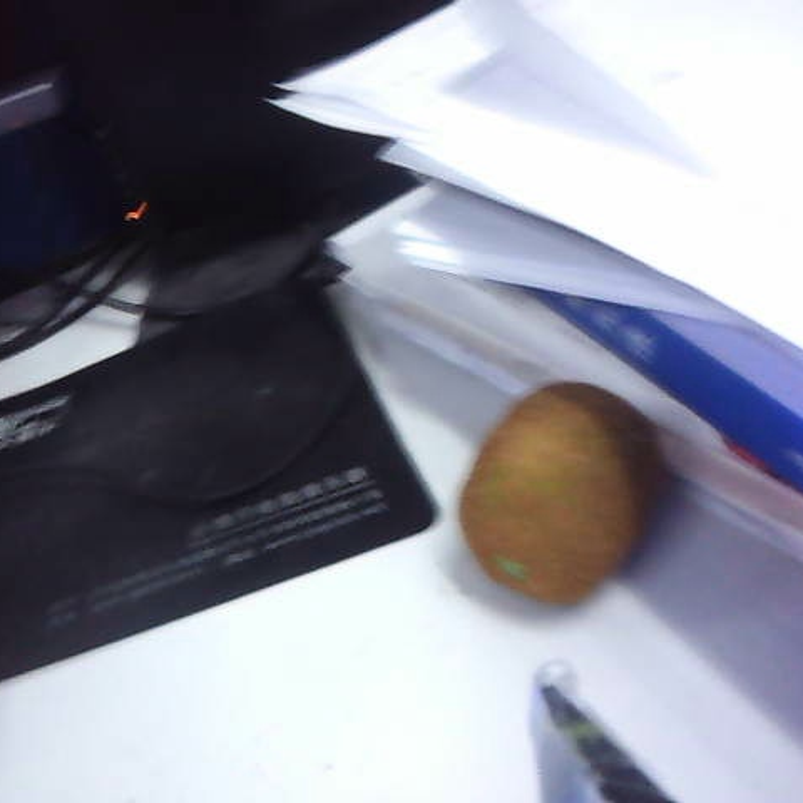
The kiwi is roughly 5cm across.
